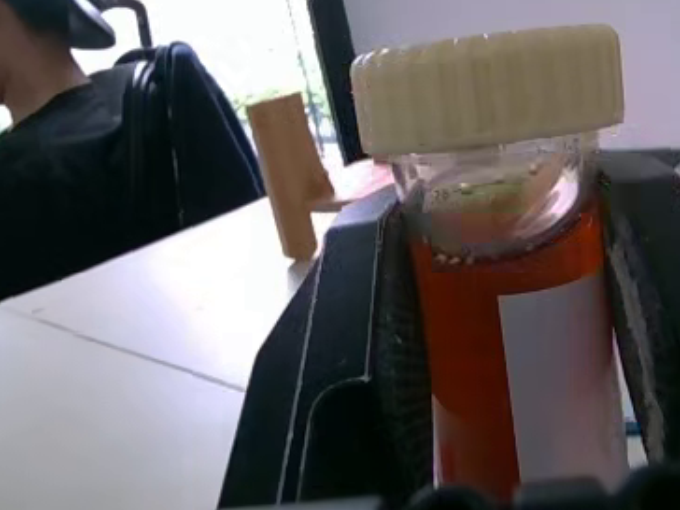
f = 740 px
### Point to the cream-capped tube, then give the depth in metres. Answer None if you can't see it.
[505, 279], 0.085 m

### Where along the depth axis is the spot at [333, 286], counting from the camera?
The distance from the camera to the spot at [333, 286] is 0.079 m.

